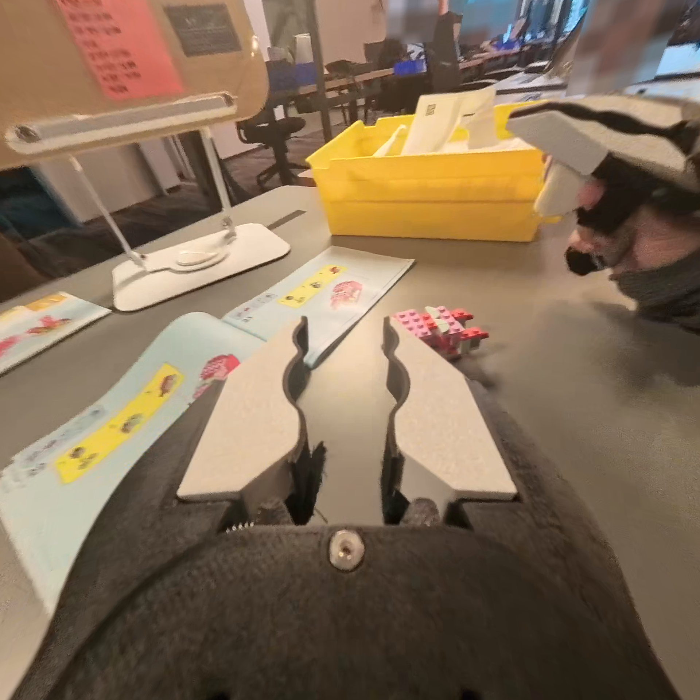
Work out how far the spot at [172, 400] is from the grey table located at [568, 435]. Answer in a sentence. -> The straight-line distance between the spot at [172, 400] and the grey table located at [568, 435] is 270 mm.
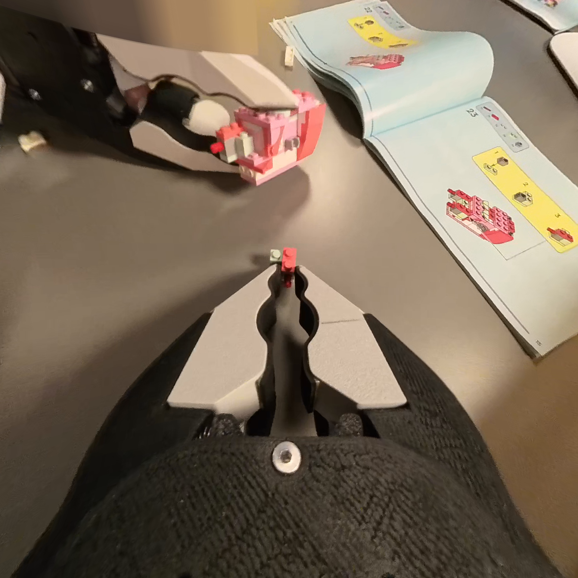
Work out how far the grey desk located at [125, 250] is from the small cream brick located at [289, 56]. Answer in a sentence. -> The straight-line distance between the grey desk located at [125, 250] and the small cream brick located at [289, 56] is 238 mm.
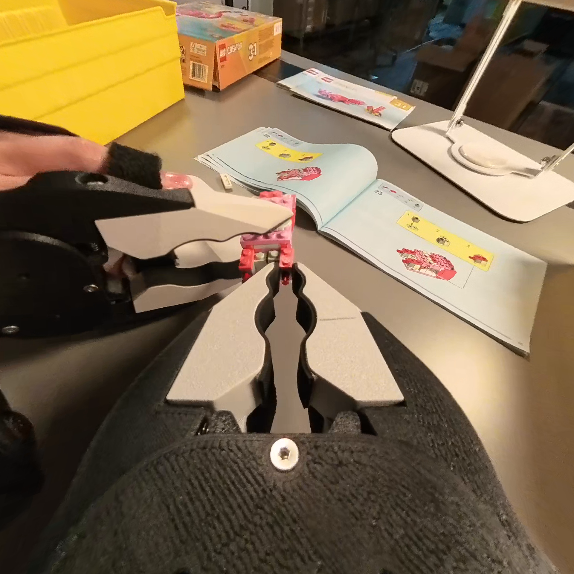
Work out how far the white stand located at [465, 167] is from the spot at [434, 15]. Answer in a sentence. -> The straight-line distance between the white stand located at [465, 167] and the spot at [434, 15] is 5236 mm.
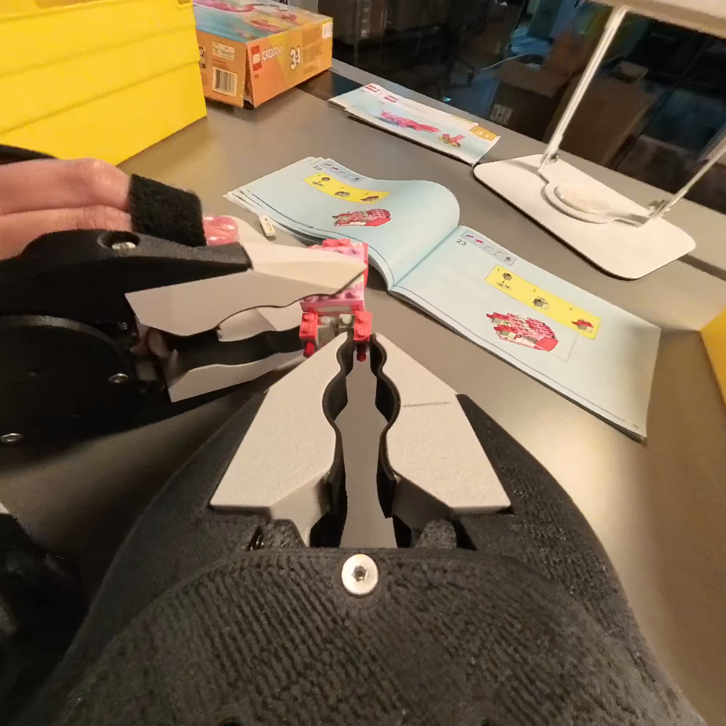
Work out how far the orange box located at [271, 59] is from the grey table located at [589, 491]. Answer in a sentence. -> The straight-line distance between the orange box located at [271, 59] and the grey table located at [589, 491] is 570 mm.
